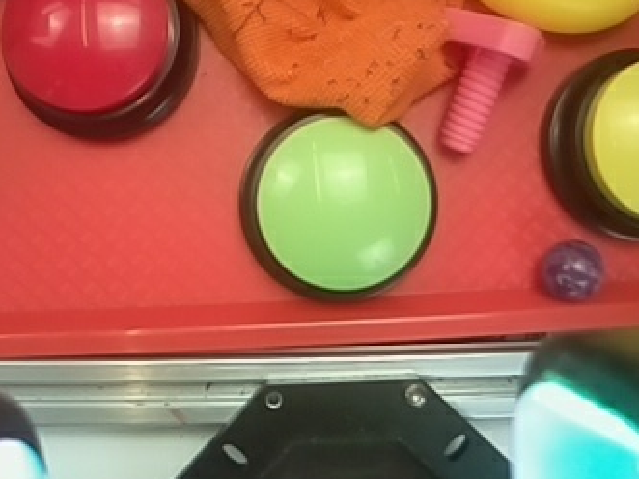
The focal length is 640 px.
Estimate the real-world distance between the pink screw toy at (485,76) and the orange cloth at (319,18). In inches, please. approx. 2.9 inches
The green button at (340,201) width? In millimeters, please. approx. 79 millimeters
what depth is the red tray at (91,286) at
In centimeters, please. approx. 28.1 centimeters
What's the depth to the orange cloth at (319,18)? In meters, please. approx. 0.266 meters
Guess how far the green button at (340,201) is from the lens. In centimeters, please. approx. 25.5 centimeters
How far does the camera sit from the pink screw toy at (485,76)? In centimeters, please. approx. 26.4 centimeters
